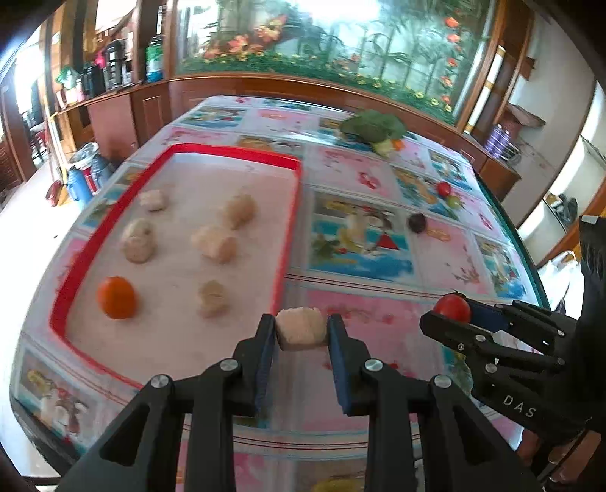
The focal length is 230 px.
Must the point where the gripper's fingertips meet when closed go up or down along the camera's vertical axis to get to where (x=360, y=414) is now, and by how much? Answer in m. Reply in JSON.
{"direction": "down", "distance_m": 0.017}

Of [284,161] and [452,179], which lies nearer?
[284,161]

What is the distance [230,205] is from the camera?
21.9 cm

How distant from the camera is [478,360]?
0.303ft

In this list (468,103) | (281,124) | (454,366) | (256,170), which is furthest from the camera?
(468,103)

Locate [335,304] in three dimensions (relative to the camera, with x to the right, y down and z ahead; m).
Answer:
(0.032, 0.039, 0.207)

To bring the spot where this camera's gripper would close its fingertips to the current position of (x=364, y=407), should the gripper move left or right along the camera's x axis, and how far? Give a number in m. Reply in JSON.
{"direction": "right", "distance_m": 0.022}

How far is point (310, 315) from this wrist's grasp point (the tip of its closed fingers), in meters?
0.020

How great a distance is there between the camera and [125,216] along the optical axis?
21.1 centimetres

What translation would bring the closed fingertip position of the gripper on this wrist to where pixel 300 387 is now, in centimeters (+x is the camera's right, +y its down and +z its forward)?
(0.0, 6.1, 2.7)

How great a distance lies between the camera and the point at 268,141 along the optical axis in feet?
1.219

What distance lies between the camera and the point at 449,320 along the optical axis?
0.421ft

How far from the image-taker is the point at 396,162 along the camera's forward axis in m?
0.416

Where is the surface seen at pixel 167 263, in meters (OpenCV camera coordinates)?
(-0.125, 0.003, 0.196)

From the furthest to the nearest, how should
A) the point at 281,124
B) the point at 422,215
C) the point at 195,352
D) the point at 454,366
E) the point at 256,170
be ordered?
the point at 281,124 → the point at 256,170 → the point at 422,215 → the point at 454,366 → the point at 195,352

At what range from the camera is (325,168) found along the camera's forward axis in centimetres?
34.1

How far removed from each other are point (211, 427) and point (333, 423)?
0.132m

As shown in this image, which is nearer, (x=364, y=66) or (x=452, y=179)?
(x=452, y=179)

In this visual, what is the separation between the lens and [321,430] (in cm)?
13.8

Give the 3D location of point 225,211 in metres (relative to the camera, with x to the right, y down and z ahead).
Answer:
(-0.073, -0.048, 0.217)

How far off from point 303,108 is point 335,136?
13.5 centimetres

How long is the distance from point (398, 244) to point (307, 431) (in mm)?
227

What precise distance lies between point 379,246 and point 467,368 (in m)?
0.176

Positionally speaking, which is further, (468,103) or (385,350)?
(468,103)

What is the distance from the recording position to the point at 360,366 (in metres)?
0.079

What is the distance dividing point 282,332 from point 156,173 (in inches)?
11.21

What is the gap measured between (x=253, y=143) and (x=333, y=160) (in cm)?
14.1
